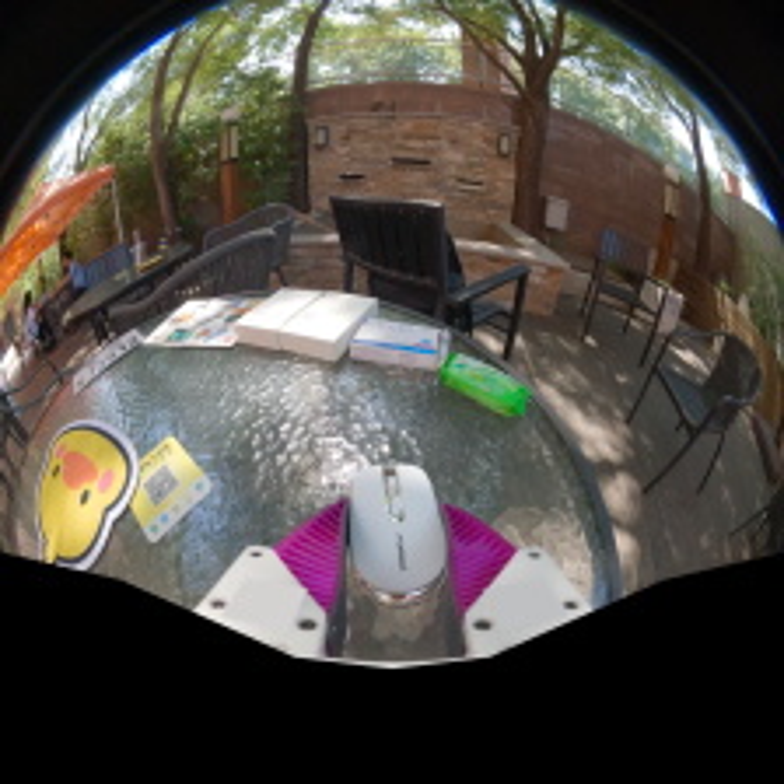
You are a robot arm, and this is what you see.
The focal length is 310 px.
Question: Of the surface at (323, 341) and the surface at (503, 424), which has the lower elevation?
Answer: the surface at (503, 424)

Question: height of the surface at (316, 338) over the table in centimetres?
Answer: roughly 2.3 cm

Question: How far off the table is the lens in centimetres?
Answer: roughly 19.5 cm

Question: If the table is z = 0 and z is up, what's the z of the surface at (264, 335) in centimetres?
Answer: roughly 1.6 cm

